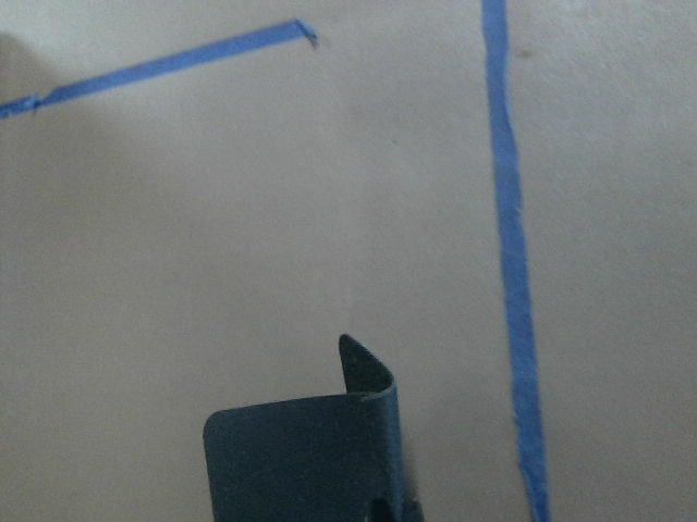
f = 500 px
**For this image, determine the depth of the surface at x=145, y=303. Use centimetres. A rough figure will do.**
I'd estimate 26 cm.

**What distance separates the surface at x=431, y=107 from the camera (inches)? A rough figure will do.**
Roughly 9 in.

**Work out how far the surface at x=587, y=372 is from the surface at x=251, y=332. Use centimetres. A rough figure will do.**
Looks like 14 cm.

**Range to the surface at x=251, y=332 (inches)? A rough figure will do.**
I'd say 9 in.

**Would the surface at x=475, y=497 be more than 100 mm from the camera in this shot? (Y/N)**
Y

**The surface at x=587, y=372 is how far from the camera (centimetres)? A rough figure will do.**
It's 19 cm away.

